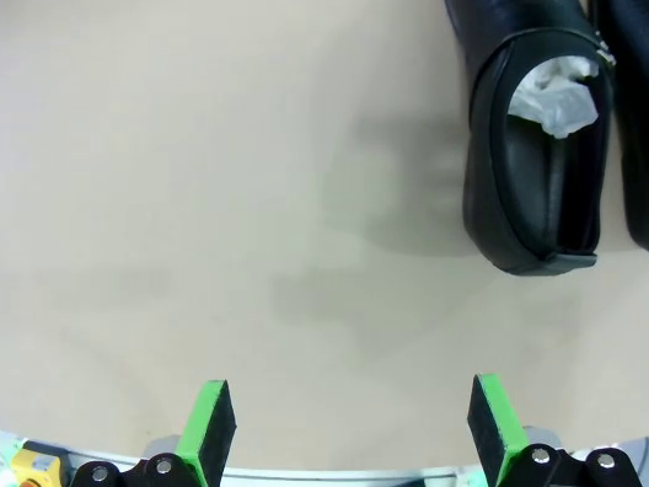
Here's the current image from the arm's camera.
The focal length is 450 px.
the surface at (454, 486) depth (from camera)	47 cm
range to the surface at (601, 43)	18 cm
distance camera to the surface at (374, 139)	28 cm
the surface at (288, 364) distance to camera	31 cm
farthest of the surface at (156, 236) and the surface at (578, 140)	the surface at (156, 236)
the surface at (468, 47) depth from viewpoint	23 cm
